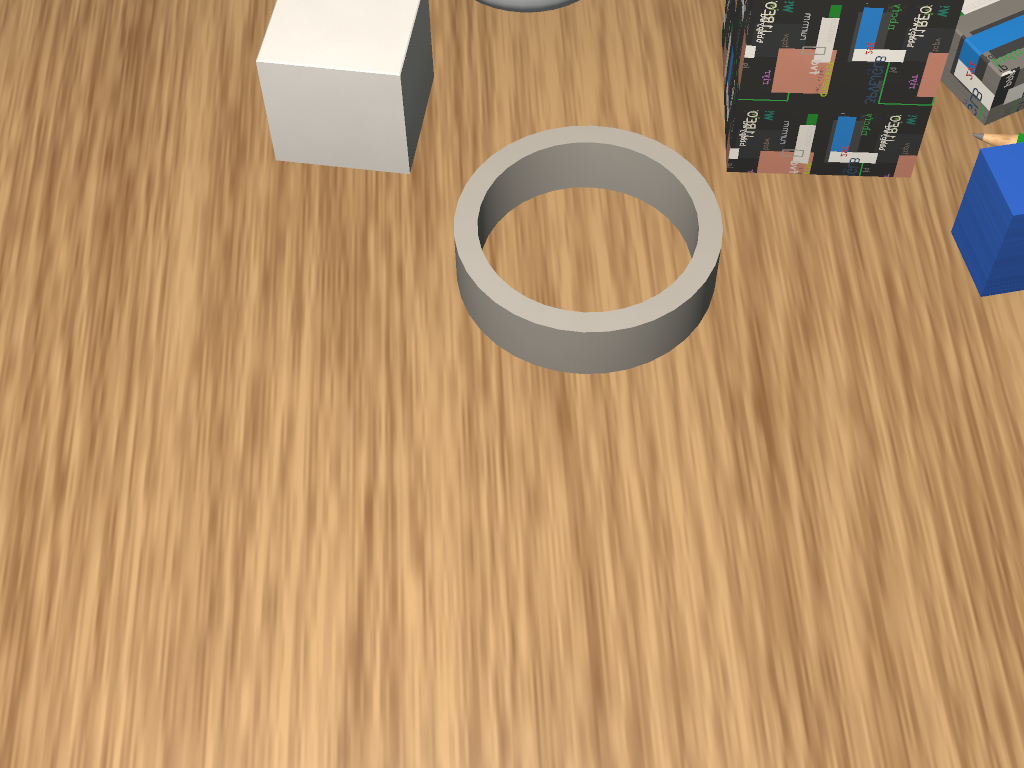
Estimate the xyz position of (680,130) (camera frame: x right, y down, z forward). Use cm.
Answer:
(6.4, -9.6, 57.9)

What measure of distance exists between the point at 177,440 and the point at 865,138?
0.27 metres

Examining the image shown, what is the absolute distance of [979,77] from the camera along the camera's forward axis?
569mm

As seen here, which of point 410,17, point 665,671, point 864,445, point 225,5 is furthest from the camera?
point 225,5

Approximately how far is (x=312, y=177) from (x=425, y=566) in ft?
0.56

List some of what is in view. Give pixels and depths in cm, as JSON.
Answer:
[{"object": "cube", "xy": [347, 81], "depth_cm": 53.2}]

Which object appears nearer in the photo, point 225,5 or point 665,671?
point 665,671

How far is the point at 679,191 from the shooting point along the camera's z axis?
1.762 feet

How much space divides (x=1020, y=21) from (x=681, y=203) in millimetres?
153

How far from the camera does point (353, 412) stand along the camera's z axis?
50.9 cm

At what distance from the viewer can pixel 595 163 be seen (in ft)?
1.81

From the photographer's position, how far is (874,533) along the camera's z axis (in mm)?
481

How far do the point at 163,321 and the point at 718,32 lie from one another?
0.816 ft

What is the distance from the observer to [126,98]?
1.943 ft

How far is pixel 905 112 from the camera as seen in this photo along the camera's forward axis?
0.54 m

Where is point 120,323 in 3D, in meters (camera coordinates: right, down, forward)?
(-0.137, -0.021, 0.531)

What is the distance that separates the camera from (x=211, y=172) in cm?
57.0
